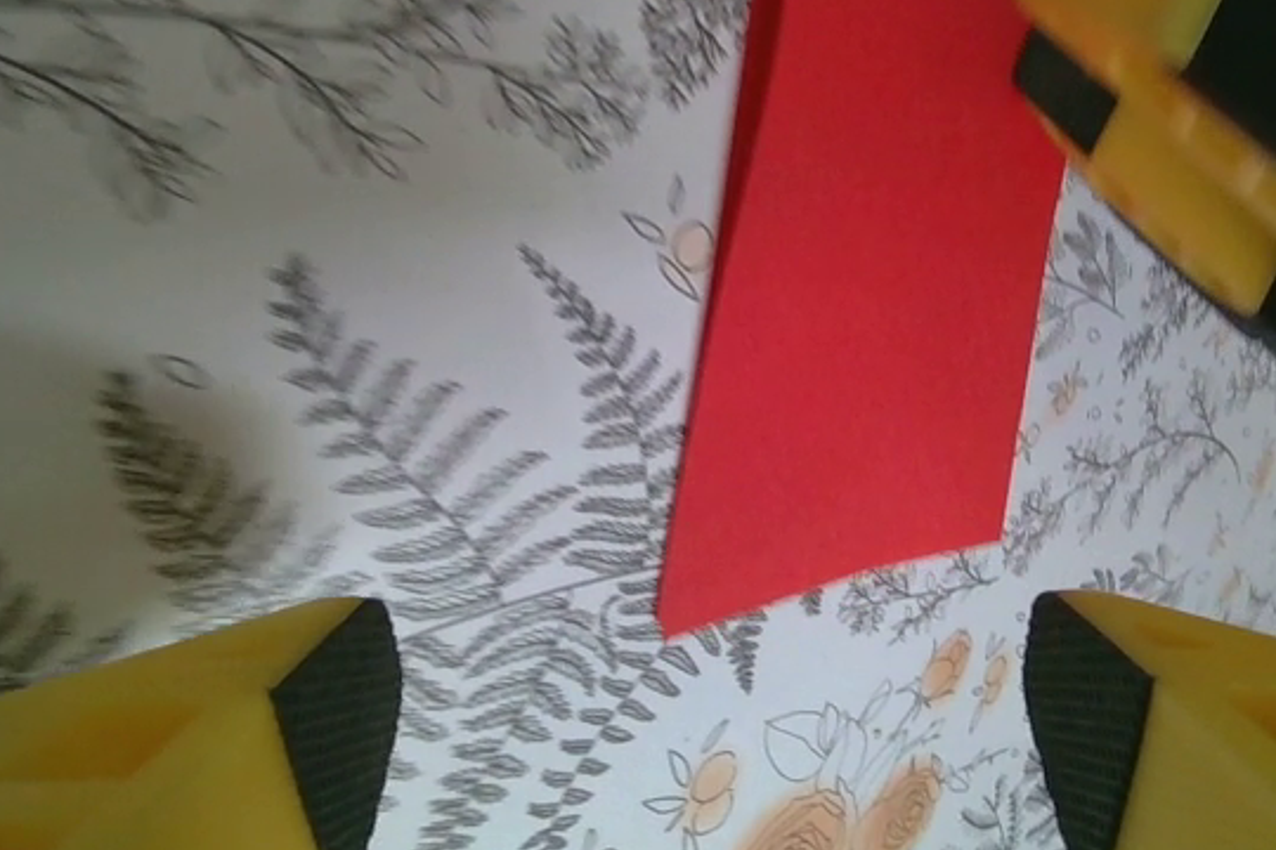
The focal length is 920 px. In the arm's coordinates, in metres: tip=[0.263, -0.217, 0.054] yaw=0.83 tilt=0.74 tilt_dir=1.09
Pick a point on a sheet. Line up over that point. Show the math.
Sheet: at (875, 225)
Where the gripper would land: (508, 495)
Gap right in the image ~ 0.072 m
Gap up in the image ~ 0.027 m
Image right, in the arm's axes = (cos(yaw), sin(yaw)) = (cos(0.83), sin(0.83)) = (0.675, 0.738)
Image up, in the arm's axes = (-sin(yaw), cos(yaw)) = (-0.738, 0.675)
Move = gap right * image right + gap up * image up = 0.072 * (0.675, 0.738) + 0.027 * (-0.738, 0.675) = (0.029, 0.071) m
New position = tip + move = (0.263, -0.217) + (0.029, 0.071) = (0.292, -0.146) m
Length of the move = sqrt(0.029**2 + 0.071**2) = 0.077 m
Lined up already (within 0.02 m)? 0.077 >= 0.02, so no
